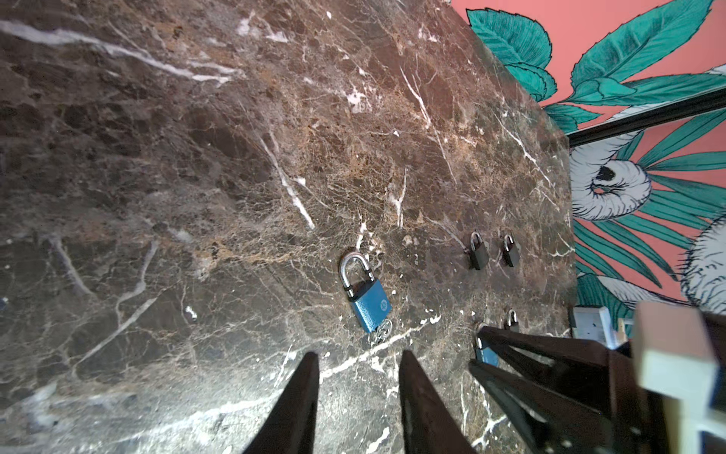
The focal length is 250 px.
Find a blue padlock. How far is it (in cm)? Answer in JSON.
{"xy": [371, 305], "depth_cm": 24.8}
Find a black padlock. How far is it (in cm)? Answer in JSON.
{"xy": [480, 256], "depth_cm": 37.6}
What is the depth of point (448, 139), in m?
0.374
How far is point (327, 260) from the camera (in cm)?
24.0
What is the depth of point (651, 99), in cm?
60.5
